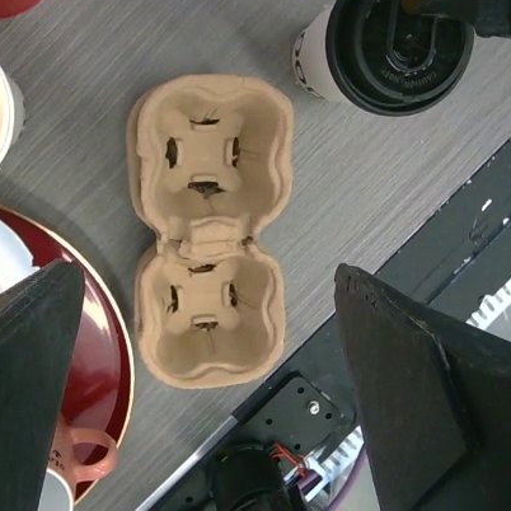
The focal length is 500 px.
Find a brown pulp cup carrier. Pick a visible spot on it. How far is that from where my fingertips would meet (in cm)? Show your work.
Where the fingertips would meet: pixel (207, 269), depth ≈ 14.9 cm
Brown pulp cup carrier: pixel (210, 136), depth ≈ 35.7 cm
Forward = object depth - fingertip depth = 35.7 - 14.9 = 20.8 cm
Right of the fingertips ≈ -0.2 cm
Down from the fingertips ≈ -7.0 cm
Distance = √(forward² + right² + down²) = √(20.8² + (-0.2)² + (-7.0)²) = 21.9 cm
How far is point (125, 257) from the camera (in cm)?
40.3
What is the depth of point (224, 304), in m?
0.388
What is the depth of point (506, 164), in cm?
45.1
